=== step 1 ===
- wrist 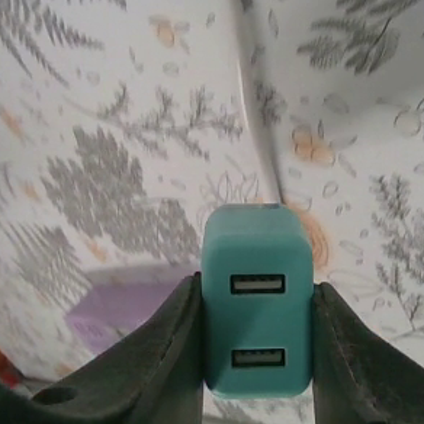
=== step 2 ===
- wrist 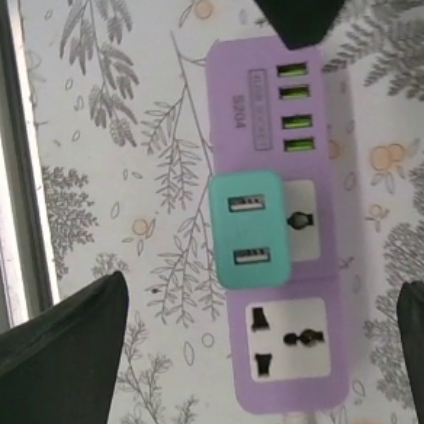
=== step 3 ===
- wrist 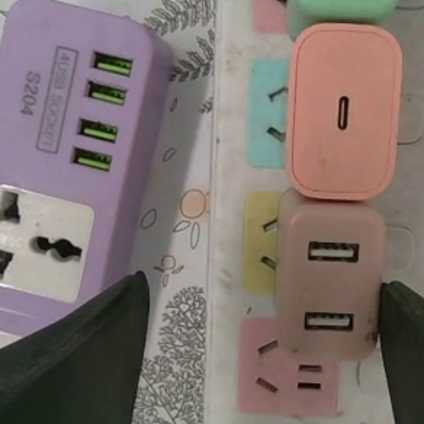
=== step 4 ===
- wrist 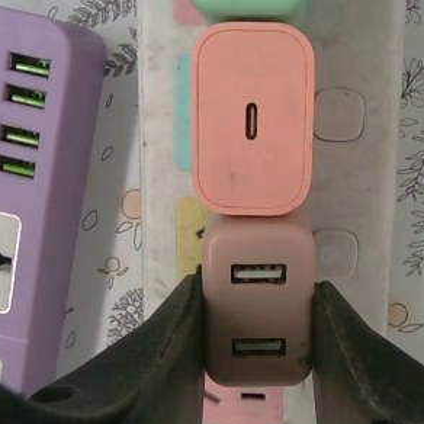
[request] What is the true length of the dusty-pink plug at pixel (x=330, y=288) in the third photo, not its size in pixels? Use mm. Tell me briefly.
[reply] Around 40 mm long.
